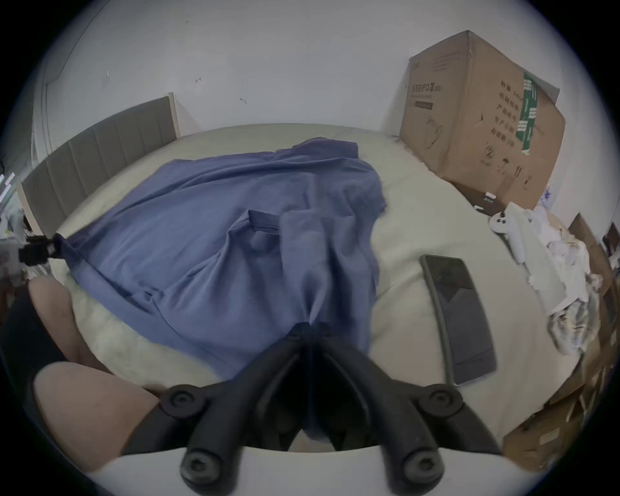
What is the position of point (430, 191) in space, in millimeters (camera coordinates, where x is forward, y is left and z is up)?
(344, -269, 127)

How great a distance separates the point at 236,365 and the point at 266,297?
0.212 feet

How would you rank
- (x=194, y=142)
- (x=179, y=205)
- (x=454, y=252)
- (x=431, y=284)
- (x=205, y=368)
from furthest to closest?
(x=194, y=142)
(x=179, y=205)
(x=454, y=252)
(x=431, y=284)
(x=205, y=368)

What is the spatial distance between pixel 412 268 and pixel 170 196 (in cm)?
39.2

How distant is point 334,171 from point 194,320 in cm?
32.1

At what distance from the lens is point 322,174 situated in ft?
1.027

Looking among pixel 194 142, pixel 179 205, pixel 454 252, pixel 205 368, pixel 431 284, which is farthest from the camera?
pixel 194 142

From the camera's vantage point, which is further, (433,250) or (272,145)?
(272,145)

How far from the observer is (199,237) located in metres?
0.201

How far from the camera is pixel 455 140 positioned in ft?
1.131

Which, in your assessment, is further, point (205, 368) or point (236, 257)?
point (236, 257)

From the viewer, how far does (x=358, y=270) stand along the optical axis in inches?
6.41

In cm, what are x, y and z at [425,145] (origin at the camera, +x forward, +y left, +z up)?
(50.7, -41.3, 36.6)

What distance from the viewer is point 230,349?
123mm

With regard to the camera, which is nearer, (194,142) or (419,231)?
(419,231)

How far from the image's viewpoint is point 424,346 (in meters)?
0.127

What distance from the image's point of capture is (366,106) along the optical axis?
76.9cm

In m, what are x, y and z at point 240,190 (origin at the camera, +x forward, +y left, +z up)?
(0.271, 0.110, 0.092)

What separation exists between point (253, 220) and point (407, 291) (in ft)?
0.595

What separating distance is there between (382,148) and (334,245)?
1.878 ft

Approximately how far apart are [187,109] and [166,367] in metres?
1.499

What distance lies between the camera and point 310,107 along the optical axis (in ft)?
2.714

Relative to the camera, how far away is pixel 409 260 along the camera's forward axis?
198 millimetres
